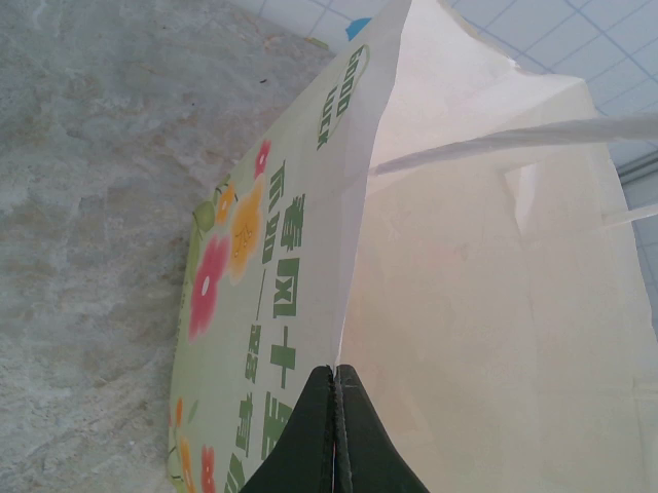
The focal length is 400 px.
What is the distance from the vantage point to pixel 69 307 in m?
0.30

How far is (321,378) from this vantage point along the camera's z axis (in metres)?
0.08

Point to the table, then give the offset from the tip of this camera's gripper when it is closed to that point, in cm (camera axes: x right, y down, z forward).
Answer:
[93,154], offset (-20.0, -11.2, 24.3)

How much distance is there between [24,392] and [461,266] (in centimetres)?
29.3

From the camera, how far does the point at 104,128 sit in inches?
13.77

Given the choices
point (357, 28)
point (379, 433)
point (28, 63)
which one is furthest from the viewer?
point (357, 28)

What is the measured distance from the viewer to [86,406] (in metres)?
0.28

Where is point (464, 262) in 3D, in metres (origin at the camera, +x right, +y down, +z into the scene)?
(0.073, 0.007, 0.216)

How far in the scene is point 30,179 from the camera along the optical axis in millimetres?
309

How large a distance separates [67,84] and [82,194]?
104mm

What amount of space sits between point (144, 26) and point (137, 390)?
0.35 metres

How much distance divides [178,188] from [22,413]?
20.5cm

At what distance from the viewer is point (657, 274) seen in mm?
766

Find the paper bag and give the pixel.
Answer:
(267,288)

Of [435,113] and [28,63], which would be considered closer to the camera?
[435,113]

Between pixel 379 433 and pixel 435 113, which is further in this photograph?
pixel 435 113

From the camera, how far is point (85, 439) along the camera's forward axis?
0.906ft

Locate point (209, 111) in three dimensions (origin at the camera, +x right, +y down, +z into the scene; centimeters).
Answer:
(-12.1, -14.0, 41.0)

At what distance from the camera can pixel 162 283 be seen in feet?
1.10
